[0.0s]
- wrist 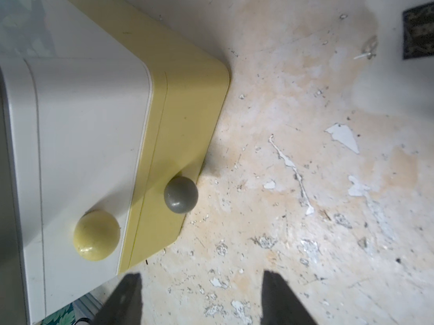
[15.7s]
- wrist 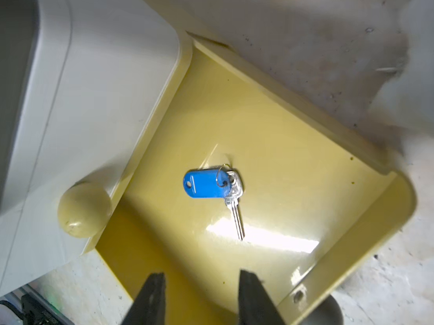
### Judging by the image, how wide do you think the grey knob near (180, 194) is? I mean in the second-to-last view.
2.8 cm or so.

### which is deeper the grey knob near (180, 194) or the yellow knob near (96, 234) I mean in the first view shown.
The grey knob.

